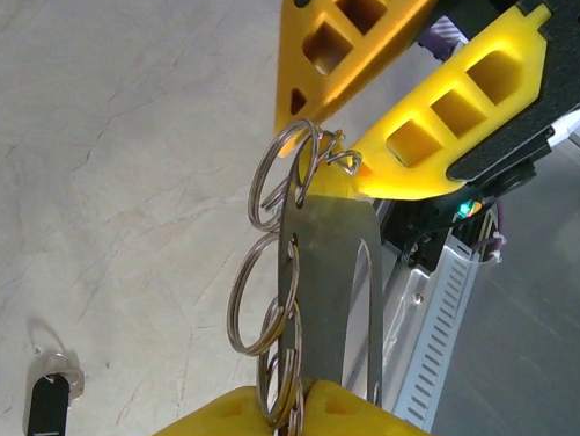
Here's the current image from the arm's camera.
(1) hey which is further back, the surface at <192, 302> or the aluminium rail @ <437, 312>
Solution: the aluminium rail @ <437, 312>
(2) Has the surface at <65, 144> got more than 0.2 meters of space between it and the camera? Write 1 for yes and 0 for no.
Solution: 1
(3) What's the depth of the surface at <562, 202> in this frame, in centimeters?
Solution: 62.6 centimeters
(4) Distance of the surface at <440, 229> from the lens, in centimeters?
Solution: 49.2 centimeters
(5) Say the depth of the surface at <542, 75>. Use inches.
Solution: 4.0 inches
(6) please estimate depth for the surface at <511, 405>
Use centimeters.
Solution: 43.8 centimeters
